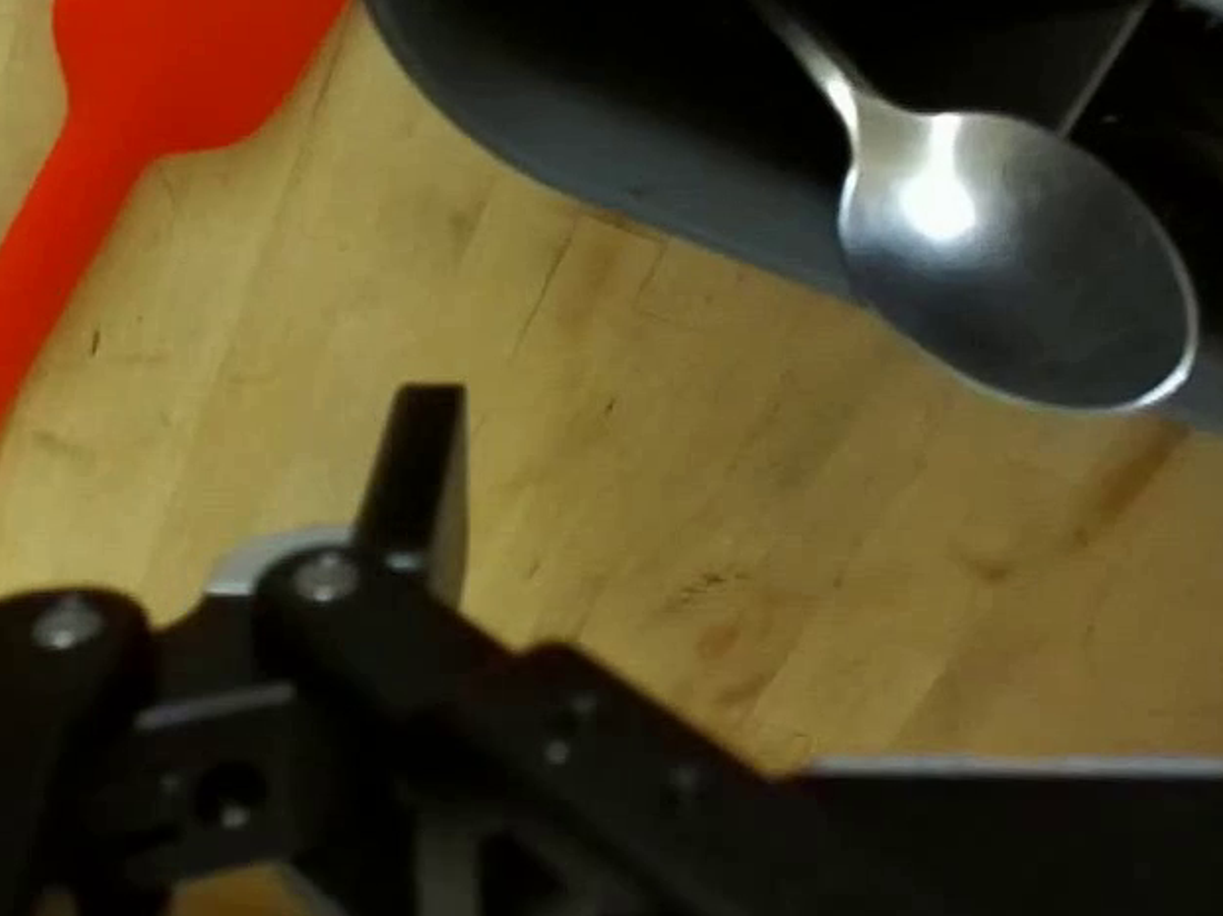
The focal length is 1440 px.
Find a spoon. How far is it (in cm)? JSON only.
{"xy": [1017, 259], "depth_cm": 18.6}
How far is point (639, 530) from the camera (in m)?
0.409
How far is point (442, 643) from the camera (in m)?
0.105
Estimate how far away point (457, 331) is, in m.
0.376
